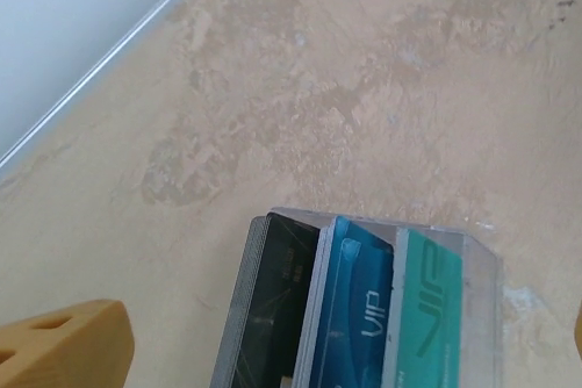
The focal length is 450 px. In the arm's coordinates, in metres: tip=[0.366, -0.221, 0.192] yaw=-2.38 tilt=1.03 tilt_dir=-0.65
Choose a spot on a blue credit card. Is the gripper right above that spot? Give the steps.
Blue credit card: pixel (351, 368)
Going straight down, the gripper lands at: (424, 375)
Gap right in the picture ~ -0.031 m
Gap up in the picture ~ 0.002 m
Picture right, in the arm's axes = (cos(yaw), sin(yaw)) = (cos(-2.38), sin(-2.38)) = (-0.724, -0.690)
Picture up, in the arm's axes = (-sin(yaw), cos(yaw)) = (0.690, -0.724)
Move = gap right * picture right + gap up * picture up = -0.031 * (-0.724, -0.690) + 0.002 * (0.690, -0.724) = (0.024, 0.020) m
Target = tip + move = (0.366, -0.221) + (0.024, 0.020) = (0.390, -0.201) m
Length of the move = sqrt(0.024**2 + 0.020**2) = 0.031 m
Lined up (within 0.02 m)? 0.031 >= 0.02, so no
